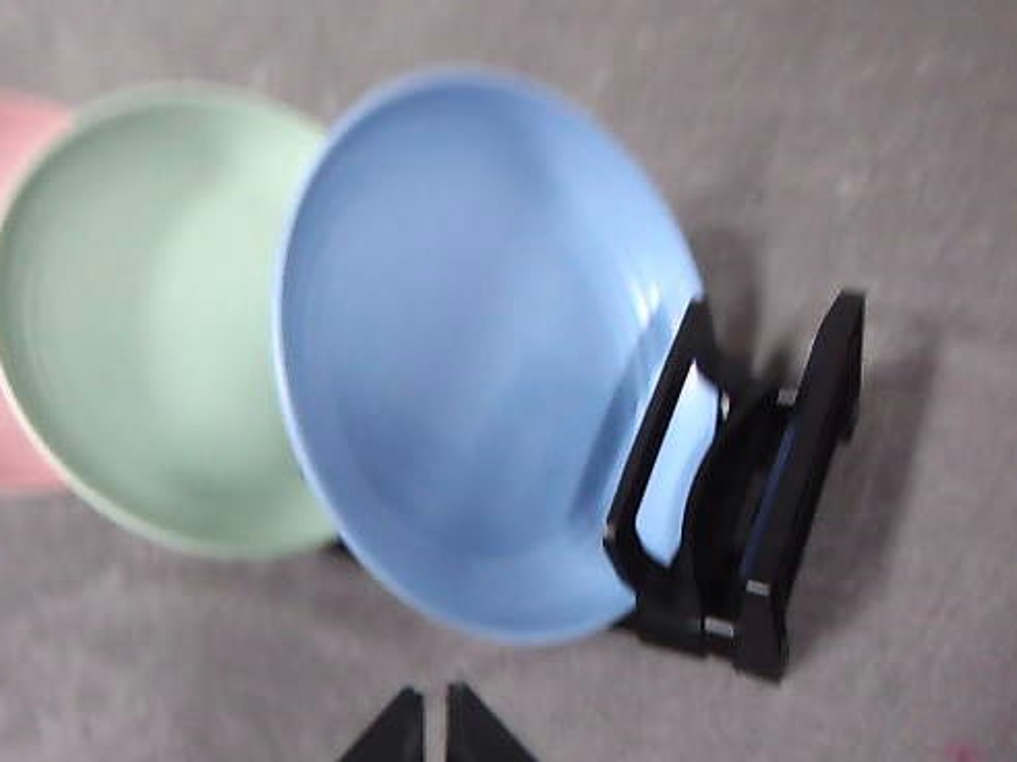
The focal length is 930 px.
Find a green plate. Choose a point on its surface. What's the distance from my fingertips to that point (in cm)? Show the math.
Where the fingertips would meet: at (438, 718), depth ≈ 12.3 cm
Green plate: at (135, 247), depth ≈ 38.9 cm
Ahead = object depth − fingertip depth = 38.9 − 12.3 = 26.6 cm
Right of the fingertips ≈ -12.3 cm
Down from the fingertips ≈ -13.2 cm
Total distance = √(ahead² + right² + down²) = √(26.6² + (-12.3)² + (-13.2)²) = 32.1 cm
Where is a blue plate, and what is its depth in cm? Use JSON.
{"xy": [489, 280], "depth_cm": 35.7}
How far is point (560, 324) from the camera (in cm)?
37.3
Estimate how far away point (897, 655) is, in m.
0.328
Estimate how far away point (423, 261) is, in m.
0.341
